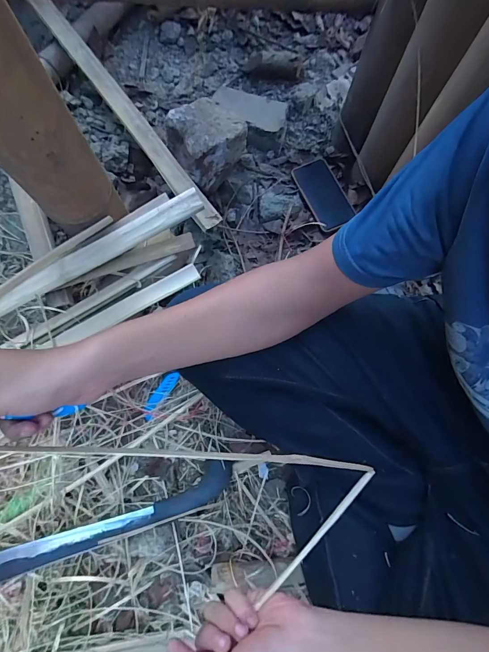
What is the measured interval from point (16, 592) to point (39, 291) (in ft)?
1.45

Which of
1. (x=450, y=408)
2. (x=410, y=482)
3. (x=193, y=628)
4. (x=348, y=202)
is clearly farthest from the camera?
(x=348, y=202)

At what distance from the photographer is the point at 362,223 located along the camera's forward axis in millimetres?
312

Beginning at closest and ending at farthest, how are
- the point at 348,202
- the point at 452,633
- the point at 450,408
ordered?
the point at 452,633
the point at 450,408
the point at 348,202

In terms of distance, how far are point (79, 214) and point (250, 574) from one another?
1.856ft

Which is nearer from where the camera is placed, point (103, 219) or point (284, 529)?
point (103, 219)

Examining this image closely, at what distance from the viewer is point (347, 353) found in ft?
1.35

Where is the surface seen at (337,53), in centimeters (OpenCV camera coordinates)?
(21.1, -61.9, 78.1)

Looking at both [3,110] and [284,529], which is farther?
[284,529]

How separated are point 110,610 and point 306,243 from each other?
2.336 feet

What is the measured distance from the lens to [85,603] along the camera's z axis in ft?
1.77

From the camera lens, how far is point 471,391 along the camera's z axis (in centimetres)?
32.7

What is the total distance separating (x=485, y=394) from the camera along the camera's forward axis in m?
0.32

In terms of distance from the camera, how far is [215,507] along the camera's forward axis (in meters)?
0.57

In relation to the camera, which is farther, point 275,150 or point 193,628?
point 275,150

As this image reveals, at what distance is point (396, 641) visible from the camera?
0.992ft

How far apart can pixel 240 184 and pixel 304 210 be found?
138 millimetres

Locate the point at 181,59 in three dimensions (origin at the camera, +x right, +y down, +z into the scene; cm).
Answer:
(-13.9, -58.6, 75.6)

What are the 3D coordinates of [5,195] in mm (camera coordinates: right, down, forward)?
(-451, -246, 647)

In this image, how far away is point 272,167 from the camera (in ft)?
2.36

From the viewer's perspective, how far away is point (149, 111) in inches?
28.11

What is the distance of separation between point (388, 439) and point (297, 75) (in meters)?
0.75

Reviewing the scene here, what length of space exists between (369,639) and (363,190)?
684 mm
